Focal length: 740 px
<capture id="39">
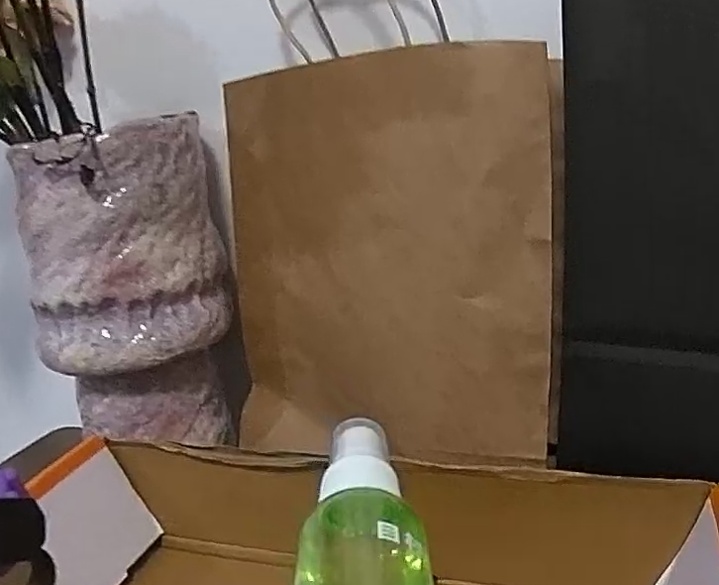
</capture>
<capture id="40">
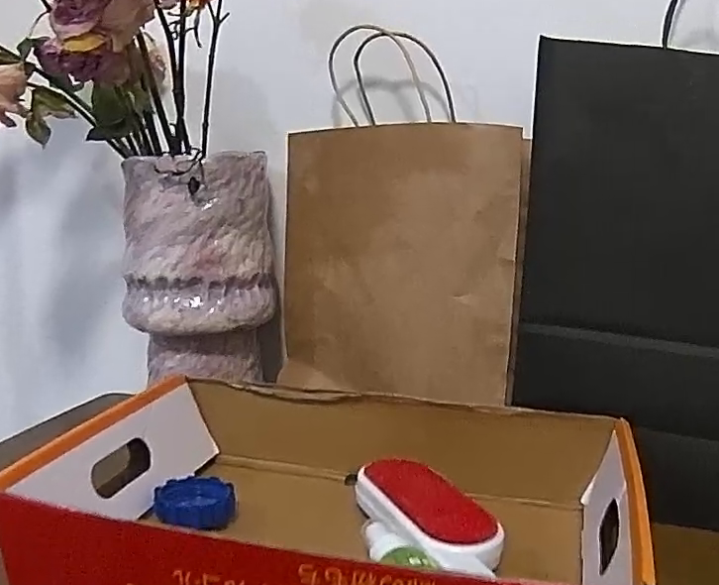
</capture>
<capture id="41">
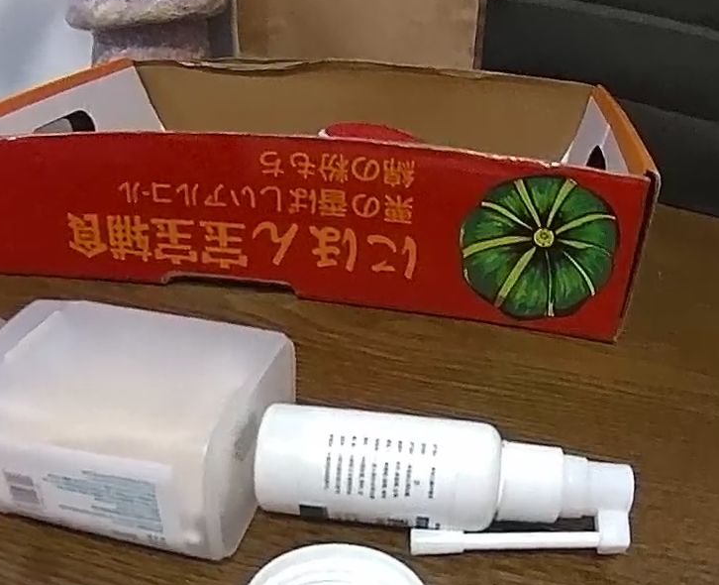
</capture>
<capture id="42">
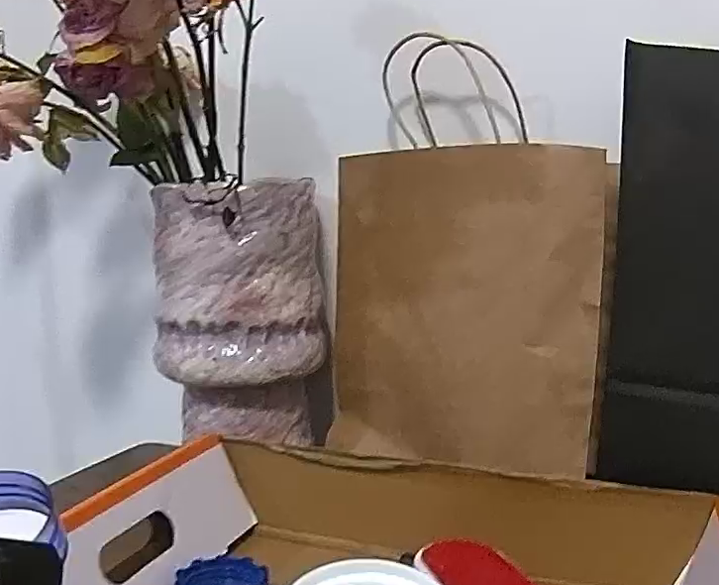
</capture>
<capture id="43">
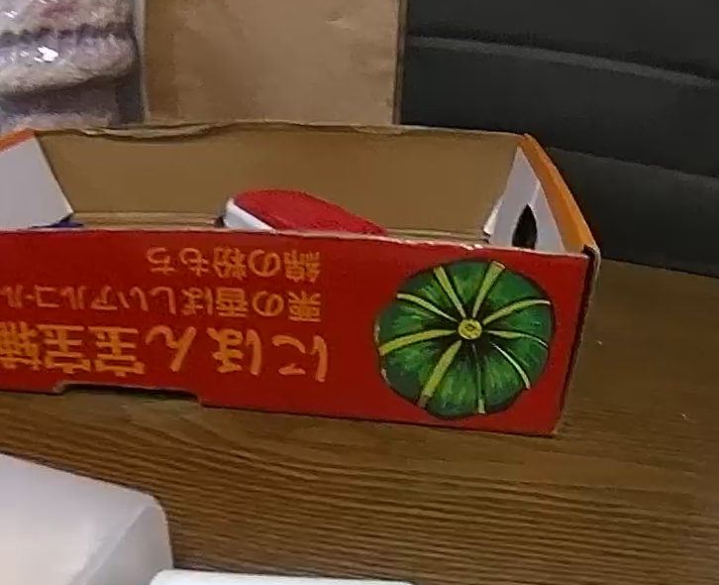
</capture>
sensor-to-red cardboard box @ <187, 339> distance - 10 inches
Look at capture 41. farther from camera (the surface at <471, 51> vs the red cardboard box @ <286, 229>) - The surface at <471, 51>
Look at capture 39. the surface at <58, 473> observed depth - 14 inches
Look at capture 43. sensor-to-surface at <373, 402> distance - 10 inches
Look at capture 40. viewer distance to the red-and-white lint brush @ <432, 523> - 16 inches
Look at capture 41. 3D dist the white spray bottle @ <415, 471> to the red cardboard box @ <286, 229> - 6 inches
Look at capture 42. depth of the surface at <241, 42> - 24 inches
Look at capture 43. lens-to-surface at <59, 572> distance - 5 inches
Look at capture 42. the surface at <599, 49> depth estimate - 19 inches
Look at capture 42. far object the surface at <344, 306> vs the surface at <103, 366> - The surface at <103, 366>
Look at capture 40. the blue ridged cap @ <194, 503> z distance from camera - 17 inches
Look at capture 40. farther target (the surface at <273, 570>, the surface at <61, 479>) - The surface at <61, 479>
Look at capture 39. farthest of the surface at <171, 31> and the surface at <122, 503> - The surface at <171, 31>
